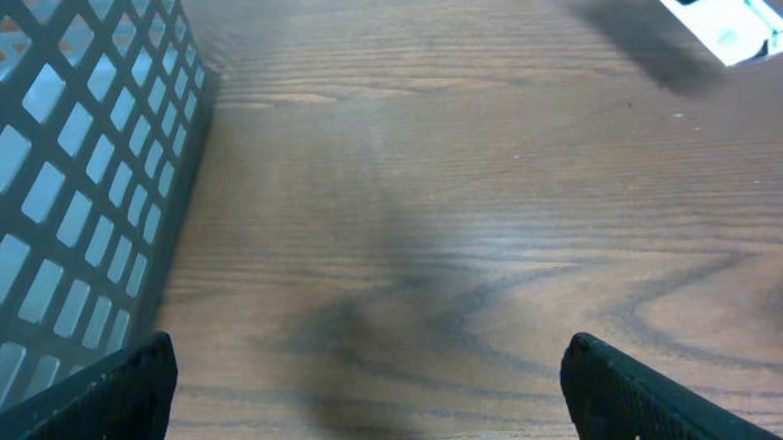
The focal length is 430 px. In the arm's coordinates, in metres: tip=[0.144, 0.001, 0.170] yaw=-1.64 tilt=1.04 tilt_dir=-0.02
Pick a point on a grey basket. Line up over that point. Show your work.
Grey basket: pixel (79, 114)
Going straight down, the gripper lands at: (392, 434)
Error right in the image ≈ -0.144 m
Error up in the image ≈ 0.123 m
Image right, in the arm's axes = (cos(yaw), sin(yaw)) = (cos(-1.64), sin(-1.64)) = (-0.069, -0.998)
Image up, in the arm's axes = (-sin(yaw), cos(yaw)) = (0.998, -0.069)
Move = error right × image right + error up × image up = -0.144 × (-0.069, -0.998) + 0.123 × (0.998, -0.069) = (0.133, 0.135) m
New position = tip + move = (0.144, 0.001) + (0.133, 0.135) = (0.277, 0.136) m
Distance to move = √(0.133² + 0.135²) = 0.190 m
Already lined up (within 0.02 m)? 0.190 ≥ 0.02, so no
